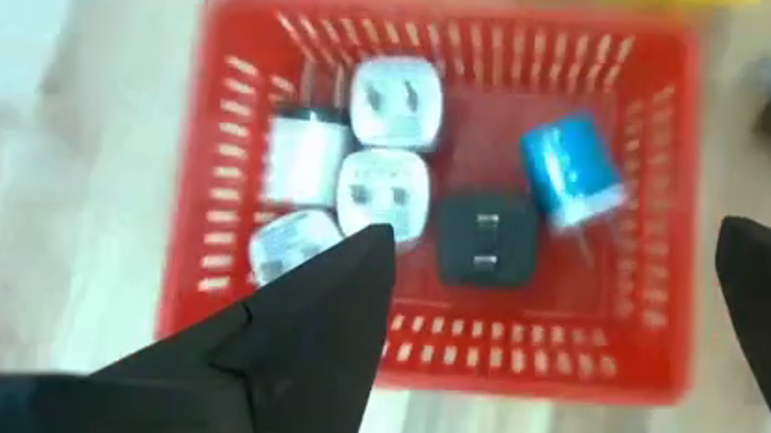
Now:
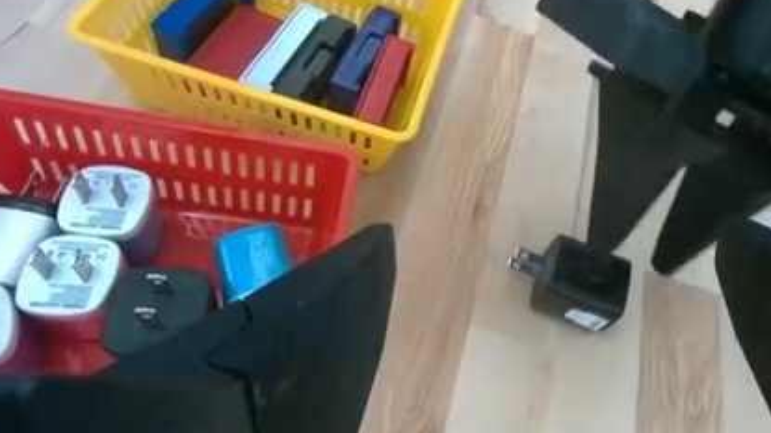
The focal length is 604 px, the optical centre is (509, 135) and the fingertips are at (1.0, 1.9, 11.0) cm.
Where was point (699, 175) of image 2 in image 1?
out of view
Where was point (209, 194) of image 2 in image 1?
[495, 68]
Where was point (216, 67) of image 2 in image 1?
out of view
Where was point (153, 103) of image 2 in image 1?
out of view
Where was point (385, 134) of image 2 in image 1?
out of view
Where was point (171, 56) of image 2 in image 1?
out of view
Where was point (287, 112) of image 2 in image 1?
out of view
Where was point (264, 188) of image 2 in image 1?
[562, 61]
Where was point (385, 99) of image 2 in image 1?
out of view
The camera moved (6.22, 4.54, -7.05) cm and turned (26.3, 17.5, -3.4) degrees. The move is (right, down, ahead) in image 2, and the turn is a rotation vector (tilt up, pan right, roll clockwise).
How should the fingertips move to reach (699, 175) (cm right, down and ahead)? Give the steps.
Match in image 1: out of view, so can't triangulate
Depth by eye ≈ 27.1 cm
Right of the camera = (x − centre x) × depth / focal length = (699 − 509) × 27.1 / 604 = 8.5 cm
Down from the camera = (y − centre y) × depth / focal length = (175 − 135) × 27.1 / 604 = 1.8 cm
From the fingertips = (right, down, depth) − fingertips = (8.5, 1.8, 27.1) − (1.0, 1.9, 11.0) = (7.5, -0.1, 16.1) cm
Is that point where the fingertips would close? no
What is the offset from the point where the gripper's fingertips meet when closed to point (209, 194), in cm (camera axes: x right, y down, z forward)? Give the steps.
Match in image 1: (495, 68)
Lens distortion: small
With the camera's turn undone = (495, 68) rotated by (-26.3, -17.5, 3.4) degrees = (288, 354)
Shift in y = 354 − 194 = 160 px
Pixels from centre = 354 − 135 = 219 px
Depth = (focal length × move down − pixels from centre × move ahead) / shift = (604 × 4.54 − 219 × (-7.05)) / 160 = (2742.16 − (-1543.95)) / 160 = 4286.11 / 160 = 26.8 cm
Right of the camera = (x − centre x) × depth / focal length = (209 − 509) × 26.8 / 604 = -13.3 cm
Down from the camera = (y − centre y) × depth / focal length = (194 − 135) × 26.8 / 604 = 2.6 cm
From the fingertips = (right, down, depth) − fingertips = (-13.3, 2.6, 26.8) − (1.0, 1.9, 11.0) = (-14.3, 0.7, 15.8) cm
Is that point where the fingertips would close? no
